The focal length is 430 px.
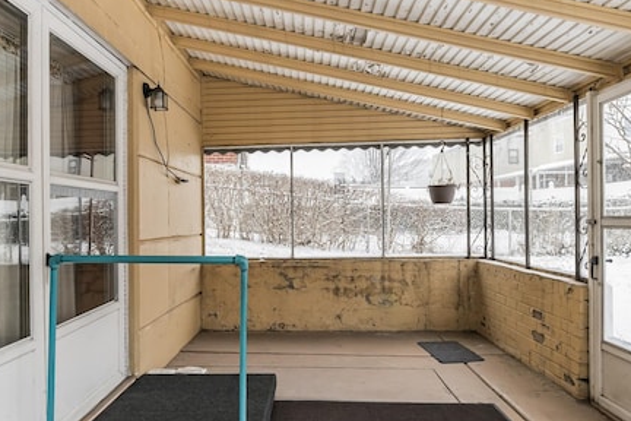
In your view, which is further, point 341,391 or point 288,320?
point 288,320

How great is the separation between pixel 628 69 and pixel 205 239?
5341 mm

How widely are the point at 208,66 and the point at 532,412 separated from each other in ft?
17.6

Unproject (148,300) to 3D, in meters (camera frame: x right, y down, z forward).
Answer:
(-1.64, 0.88, 4.19)

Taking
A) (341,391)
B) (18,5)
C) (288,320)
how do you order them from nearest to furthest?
(18,5) < (341,391) < (288,320)

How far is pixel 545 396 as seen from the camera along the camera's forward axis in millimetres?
3950

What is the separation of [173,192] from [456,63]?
342cm

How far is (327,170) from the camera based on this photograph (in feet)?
21.8

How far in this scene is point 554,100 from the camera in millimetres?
4429

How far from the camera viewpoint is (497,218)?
20.1ft

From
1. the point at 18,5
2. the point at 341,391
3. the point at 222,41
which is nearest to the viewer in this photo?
the point at 18,5

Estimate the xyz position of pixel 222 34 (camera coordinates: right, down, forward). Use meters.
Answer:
(-1.05, -1.98, 4.92)

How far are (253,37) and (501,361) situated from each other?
14.6 feet

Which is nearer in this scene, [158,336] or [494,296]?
[158,336]

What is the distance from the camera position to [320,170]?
6632 millimetres

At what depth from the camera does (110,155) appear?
372 centimetres

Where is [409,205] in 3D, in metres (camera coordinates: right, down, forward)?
(1.40, -0.07, 6.51)

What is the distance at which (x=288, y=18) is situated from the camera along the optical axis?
13.9 ft

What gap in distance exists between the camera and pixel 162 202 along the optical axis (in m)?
4.66

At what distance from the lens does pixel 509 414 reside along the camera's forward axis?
3585 millimetres

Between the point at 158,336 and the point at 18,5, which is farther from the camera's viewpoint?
the point at 158,336

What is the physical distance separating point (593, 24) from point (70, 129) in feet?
12.2

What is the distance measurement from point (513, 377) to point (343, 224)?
3057 mm
